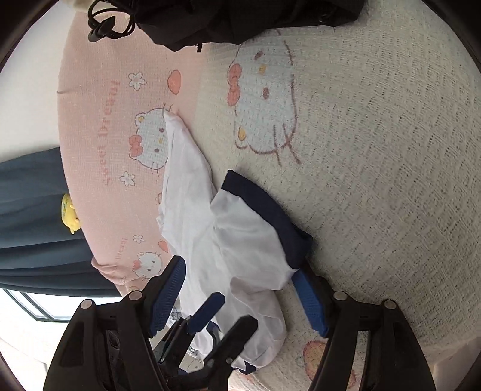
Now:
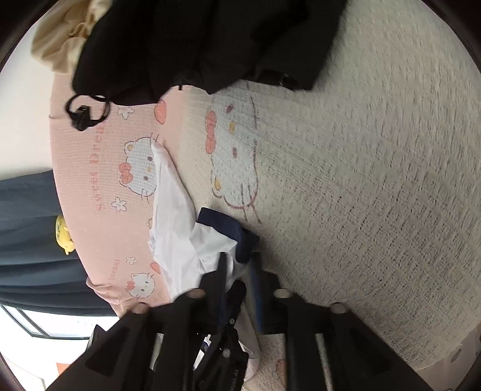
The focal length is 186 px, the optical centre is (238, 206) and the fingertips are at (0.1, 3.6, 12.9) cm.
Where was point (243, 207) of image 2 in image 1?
[277, 150]
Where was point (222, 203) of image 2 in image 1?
[248, 153]
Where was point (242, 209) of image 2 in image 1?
[275, 152]
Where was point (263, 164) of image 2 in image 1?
[304, 94]
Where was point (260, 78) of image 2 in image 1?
[296, 19]
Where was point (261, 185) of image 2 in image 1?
[301, 118]
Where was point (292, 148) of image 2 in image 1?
[337, 75]
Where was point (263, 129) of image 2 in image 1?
[301, 63]
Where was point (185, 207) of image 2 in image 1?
[202, 169]
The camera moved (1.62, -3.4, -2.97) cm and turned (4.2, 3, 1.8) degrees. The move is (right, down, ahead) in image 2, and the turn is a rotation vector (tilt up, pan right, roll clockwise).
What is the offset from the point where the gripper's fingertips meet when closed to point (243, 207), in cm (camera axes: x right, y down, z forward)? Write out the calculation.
In image 1: (277, 150)
Lens distortion: small
Corrected for the turn = (277, 150) rotated by (-4.2, -3, -1.8) degrees = (265, 164)
Parallax in y = 164 - 207 = -43 px
Pixels from centre = 164 - 206 = -42 px
Depth = (focal length * move down - pixels from centre * move ahead) / parallax = (186 * (-3.4) - (-42) * (-2.97)) / (-43) = (-632.4 - 124.74) / (-43) = -757.14 / (-43) = 17.6 cm
Right of the camera = (x - centre x) * depth / focal length = (243 - 238) * 17.6 / 186 = 0.5 cm
Down from the camera = (y - centre y) * depth / focal length = (207 - 206) * 17.6 / 186 = 0.1 cm
Offset = (right, down, depth) - fingertips = (0.5, 0.1, 17.6) - (0.1, 3.6, 12.9) = (0.4, -3.5, 4.7) cm
Between the fingers? no
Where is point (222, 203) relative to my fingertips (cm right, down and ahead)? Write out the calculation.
In image 1: (248, 153)
Lens distortion: small
Corrected for the turn = (248, 153) rotated by (-4.2, -3, -1.8) degrees = (237, 167)
Parallax in y = 167 - 203 = -36 px
Pixels from centre = 167 - 206 = -39 px
Depth = (focal length * move down - pixels from centre * move ahead) / parallax = (186 * (-3.4) - (-39) * (-2.97)) / (-36) = (-632.4 - 115.83) / (-36) = -748.23 / (-36) = 20.8 cm
Right of the camera = (x - centre x) * depth / focal length = (222 - 238) * 20.8 / 186 = -1.8 cm
Down from the camera = (y - centre y) * depth / focal length = (203 - 206) * 20.8 / 186 = -0.3 cm
Offset = (right, down, depth) - fingertips = (-1.8, -0.3, 20.8) - (0.1, 3.6, 12.9) = (-1.9, -3.9, 7.9) cm
Between the fingers? no
